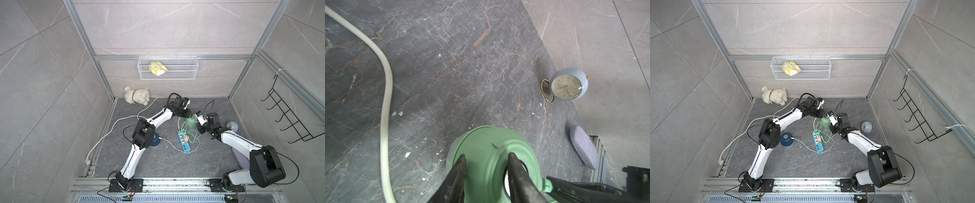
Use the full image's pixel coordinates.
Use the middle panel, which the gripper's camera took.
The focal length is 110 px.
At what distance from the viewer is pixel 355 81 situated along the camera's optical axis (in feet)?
0.450

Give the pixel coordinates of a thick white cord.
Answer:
(384,105)

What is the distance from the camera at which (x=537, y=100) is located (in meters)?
0.323

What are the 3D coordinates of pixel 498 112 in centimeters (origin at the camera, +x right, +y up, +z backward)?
(2.4, -3.0, -24.2)

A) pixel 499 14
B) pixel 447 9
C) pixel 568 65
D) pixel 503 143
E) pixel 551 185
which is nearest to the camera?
pixel 503 143

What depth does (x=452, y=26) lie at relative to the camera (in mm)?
225

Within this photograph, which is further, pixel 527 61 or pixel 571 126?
pixel 571 126

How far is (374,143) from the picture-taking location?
135mm

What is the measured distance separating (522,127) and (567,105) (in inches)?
10.01

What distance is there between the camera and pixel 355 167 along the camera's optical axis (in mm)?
124

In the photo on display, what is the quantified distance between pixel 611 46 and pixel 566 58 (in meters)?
0.120

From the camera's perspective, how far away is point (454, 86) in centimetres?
20.2

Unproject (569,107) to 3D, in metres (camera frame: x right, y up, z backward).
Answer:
(0.304, -0.038, -0.419)

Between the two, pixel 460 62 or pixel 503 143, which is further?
pixel 460 62

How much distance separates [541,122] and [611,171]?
488 mm

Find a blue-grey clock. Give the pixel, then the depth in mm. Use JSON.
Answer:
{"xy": [568, 86], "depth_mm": 304}

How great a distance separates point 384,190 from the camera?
0.128 metres

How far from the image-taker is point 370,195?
0.125m

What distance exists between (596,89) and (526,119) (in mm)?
355
